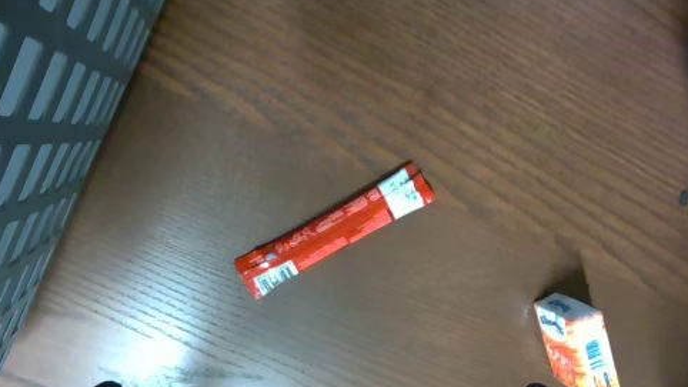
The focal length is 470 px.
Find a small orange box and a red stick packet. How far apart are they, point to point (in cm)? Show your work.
Small orange box: pixel (578, 350), depth: about 34.4 cm
Red stick packet: pixel (401, 193), depth: about 35.3 cm
Offset in the image plane: about 17.7 cm
Depth offset = 35.3 - 34.4 = 0.9 cm
Straight-line distance = sqrt(offset in the image plane^2 + depth offset^2) = sqrt(17.7^2 + 0.9^2) = 17.7 cm
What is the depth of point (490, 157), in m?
0.362
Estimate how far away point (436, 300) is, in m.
0.380
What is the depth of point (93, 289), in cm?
34.9
